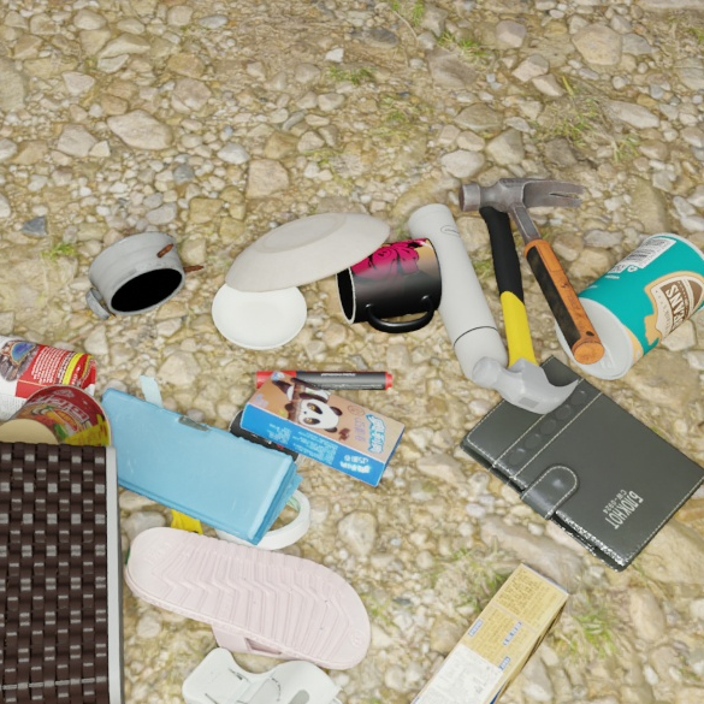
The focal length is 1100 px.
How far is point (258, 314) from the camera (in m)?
1.211
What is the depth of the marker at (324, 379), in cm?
118.6
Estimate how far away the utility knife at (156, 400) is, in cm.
113.4
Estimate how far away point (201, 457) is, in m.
1.058
